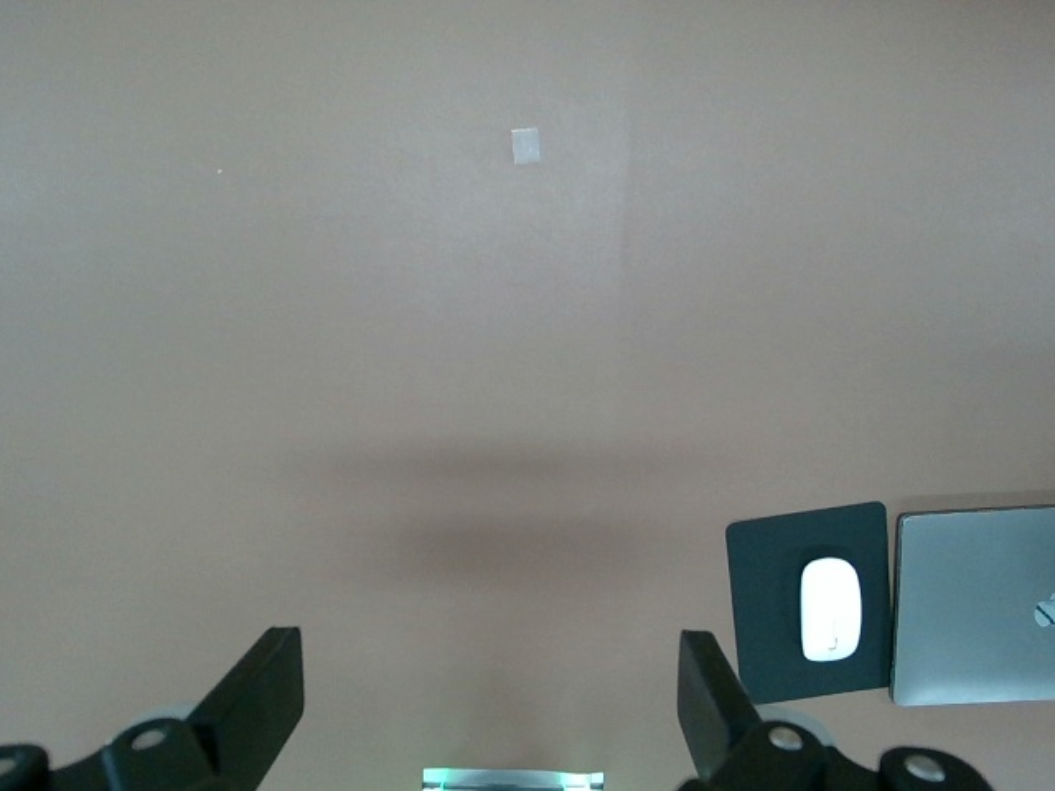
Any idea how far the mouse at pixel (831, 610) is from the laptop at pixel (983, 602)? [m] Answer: 0.161
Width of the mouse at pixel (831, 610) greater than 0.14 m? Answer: No
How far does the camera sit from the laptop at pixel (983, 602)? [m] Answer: 0.645
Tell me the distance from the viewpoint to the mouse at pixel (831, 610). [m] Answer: 0.635
